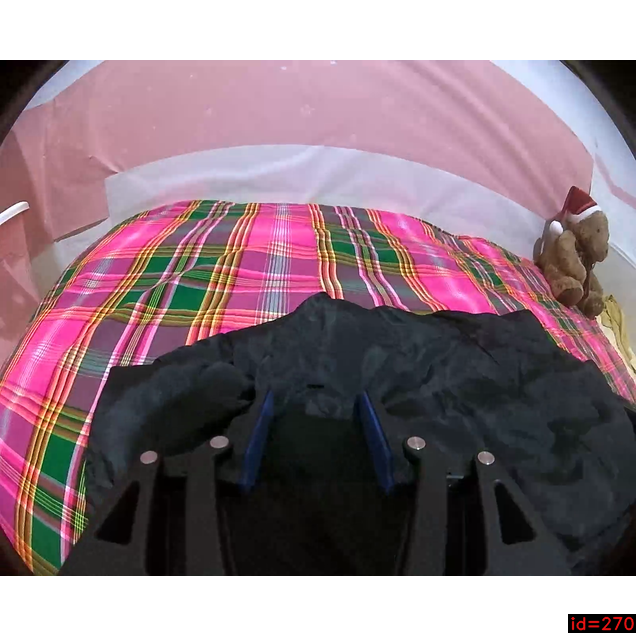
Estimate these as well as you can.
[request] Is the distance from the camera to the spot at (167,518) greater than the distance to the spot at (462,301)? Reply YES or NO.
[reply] NO
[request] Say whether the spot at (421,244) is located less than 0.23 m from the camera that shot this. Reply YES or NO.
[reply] NO
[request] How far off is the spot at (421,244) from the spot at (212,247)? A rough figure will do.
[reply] 0.38 m
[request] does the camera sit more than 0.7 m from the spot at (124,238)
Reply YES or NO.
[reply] NO
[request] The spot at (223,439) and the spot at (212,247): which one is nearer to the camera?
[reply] the spot at (223,439)
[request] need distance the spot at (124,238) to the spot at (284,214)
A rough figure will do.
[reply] 0.31 m
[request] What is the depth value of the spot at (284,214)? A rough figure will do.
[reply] 0.43 m
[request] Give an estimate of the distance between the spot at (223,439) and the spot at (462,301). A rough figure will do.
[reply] 0.35 m
